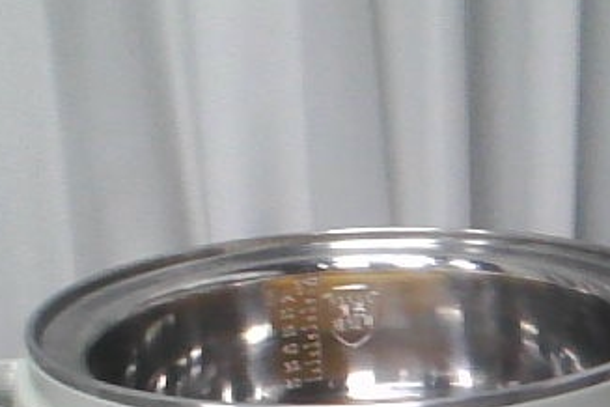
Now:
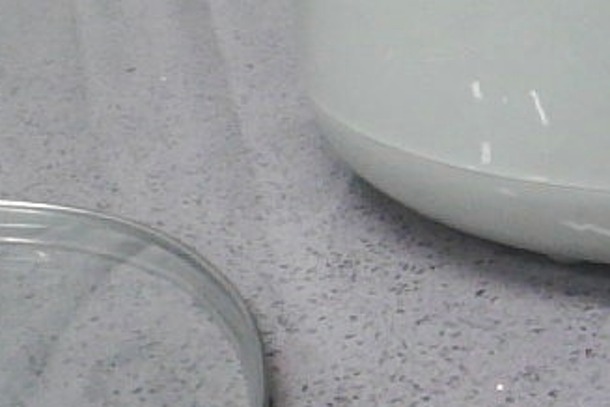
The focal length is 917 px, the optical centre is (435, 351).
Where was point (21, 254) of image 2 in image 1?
out of view
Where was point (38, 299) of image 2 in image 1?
out of view
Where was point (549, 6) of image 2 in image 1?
out of view
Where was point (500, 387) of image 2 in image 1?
out of view
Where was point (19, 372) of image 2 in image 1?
out of view
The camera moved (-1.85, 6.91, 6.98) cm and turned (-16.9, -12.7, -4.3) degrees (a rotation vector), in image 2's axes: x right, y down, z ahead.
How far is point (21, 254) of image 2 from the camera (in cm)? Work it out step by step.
In image 1: out of view, so can't triangulate
Depth by eye ≈ 29.9 cm
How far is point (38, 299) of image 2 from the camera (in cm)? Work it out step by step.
In image 1: out of view, so can't triangulate
Depth by eye ≈ 27.4 cm
